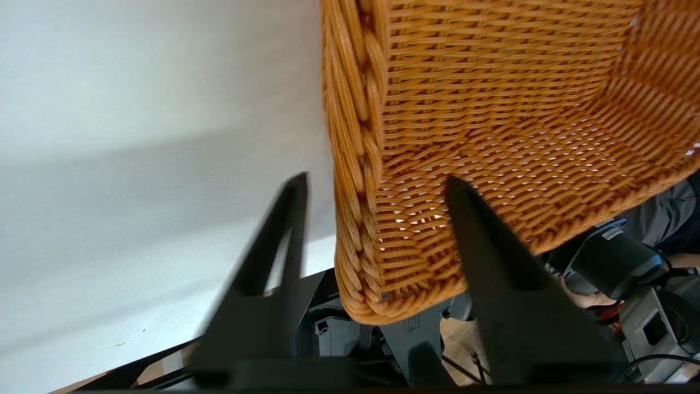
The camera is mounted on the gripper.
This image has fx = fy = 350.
The real-world distance between the point at (234, 157) and the point at (178, 103) is approximately 0.037 m.
Going straight from the point at (324, 107) to the point at (524, 39) covers 0.121 m.
The depth of the point at (97, 115) is 0.139 m.
